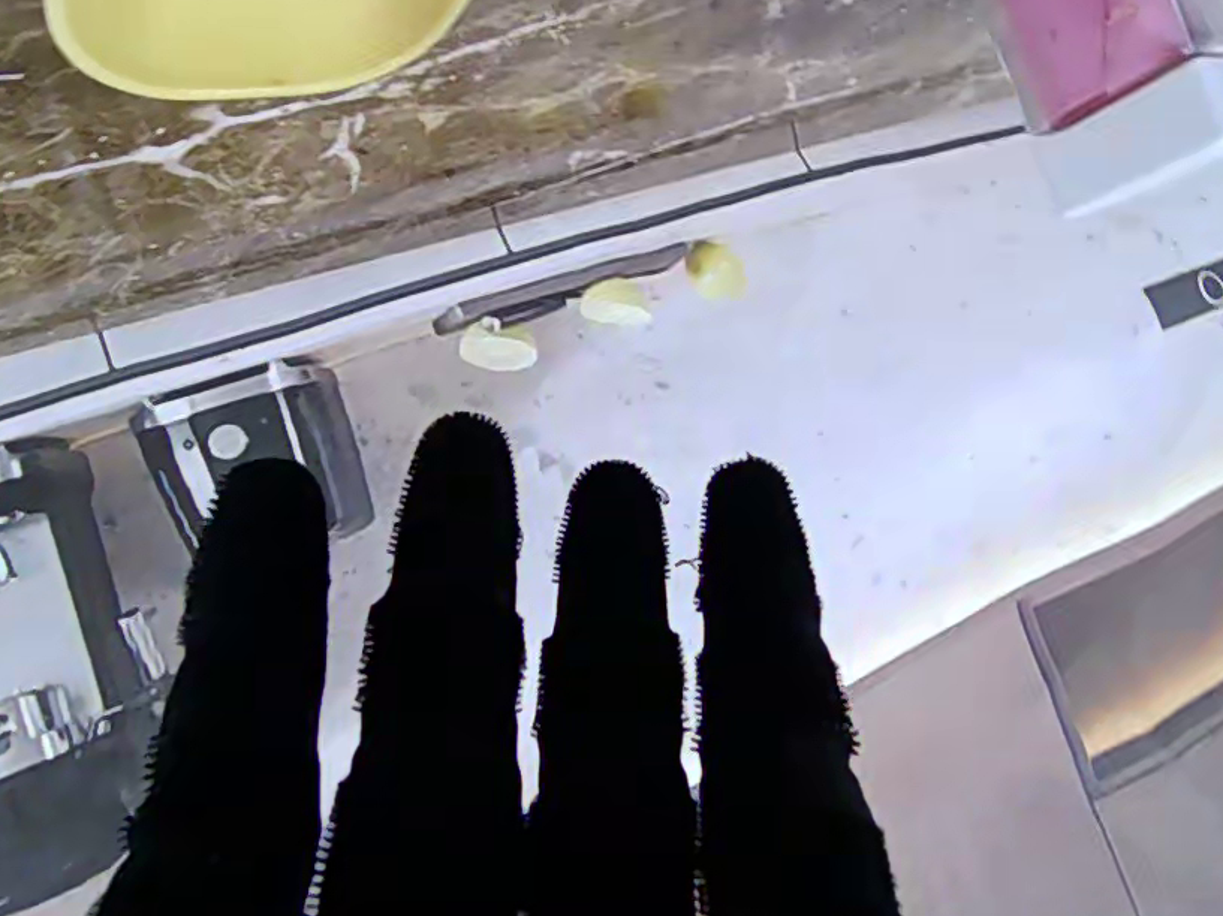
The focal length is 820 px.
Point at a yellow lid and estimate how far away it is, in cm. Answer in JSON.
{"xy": [264, 18], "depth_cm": 20.5}
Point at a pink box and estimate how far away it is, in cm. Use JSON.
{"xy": [1087, 18], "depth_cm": 28.0}
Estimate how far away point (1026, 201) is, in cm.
66.5
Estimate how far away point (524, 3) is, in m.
0.291
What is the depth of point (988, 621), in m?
0.560
